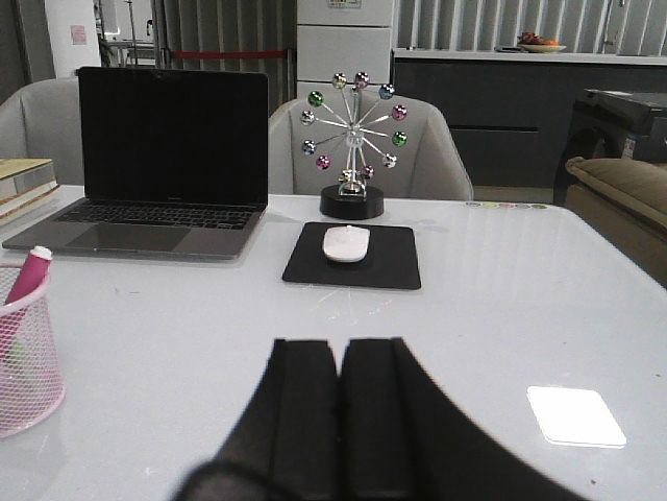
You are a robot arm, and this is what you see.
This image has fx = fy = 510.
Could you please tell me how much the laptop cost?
I can't tell its price from the photo.
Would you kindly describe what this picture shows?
A dark gripper reaches over a white table holding an open laptop, a white mouse on a black pad, an ornament with colorful balls, a pink mesh cup and some books, with chairs and a dark counter behind.
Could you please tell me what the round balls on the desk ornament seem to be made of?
Shiny metal or metallic-coated plastic
Camera distance of point column 391, row 466, in cm?
7.9
What distance is the pink marker at pixel column 28, row 273 from the camera at, in cm?
36.6
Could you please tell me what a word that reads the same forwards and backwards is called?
A palindrome
